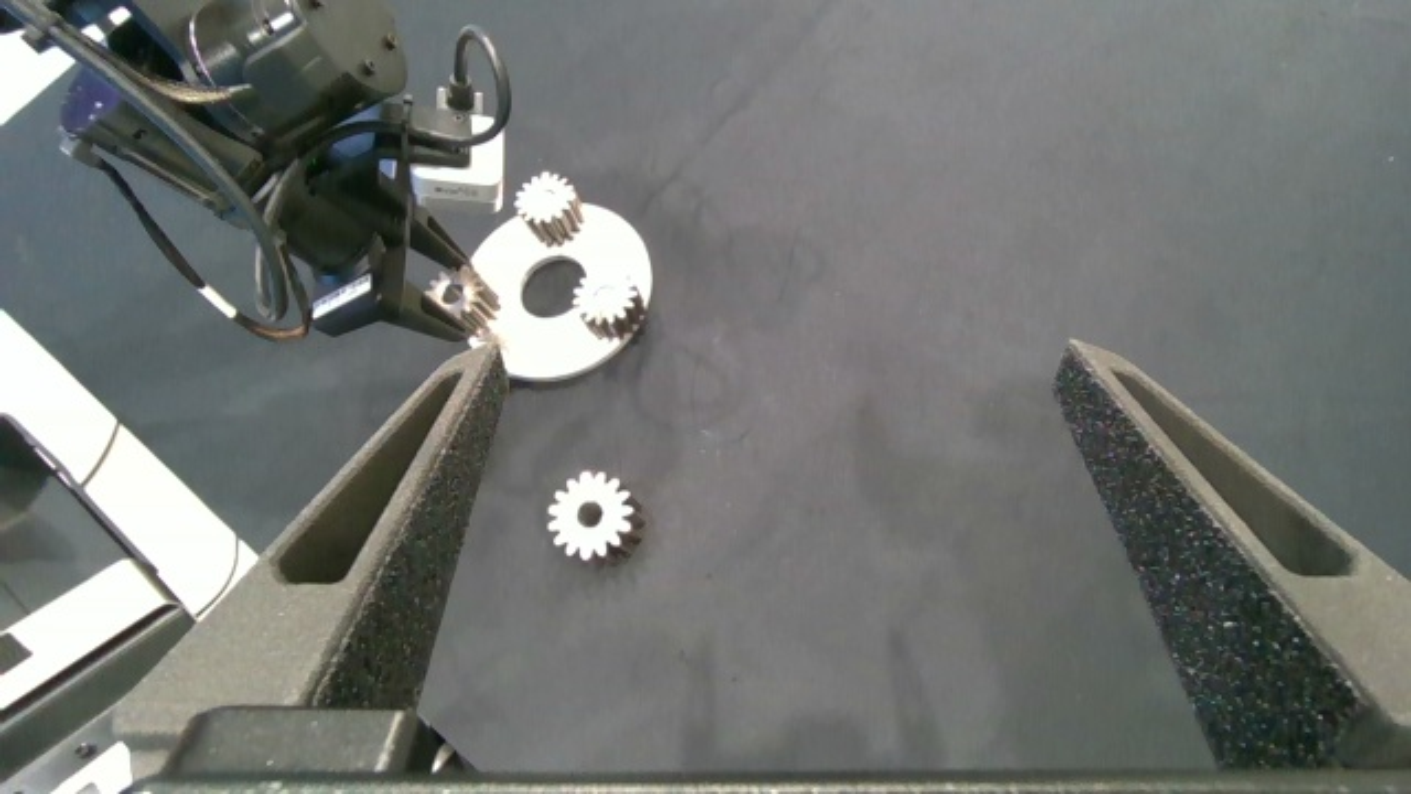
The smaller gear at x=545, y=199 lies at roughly 19 inches from the camera.
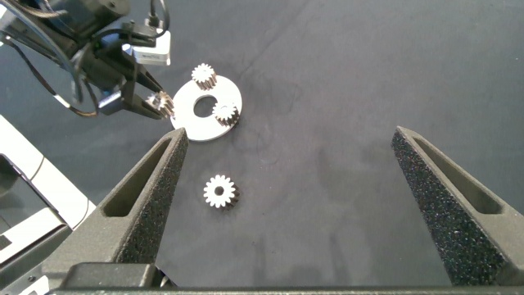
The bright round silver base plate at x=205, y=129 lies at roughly 19 inches from the camera.
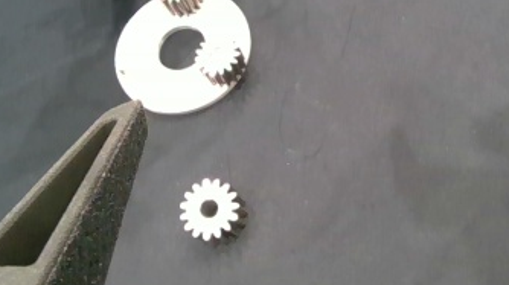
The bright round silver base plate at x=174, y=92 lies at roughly 19 inches from the camera.
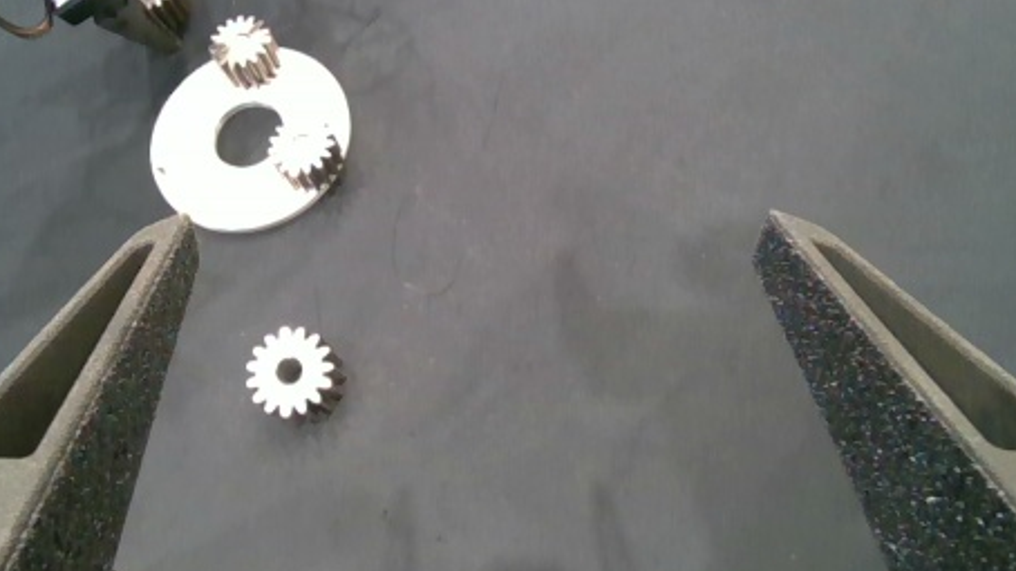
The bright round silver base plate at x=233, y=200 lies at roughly 19 inches from the camera.
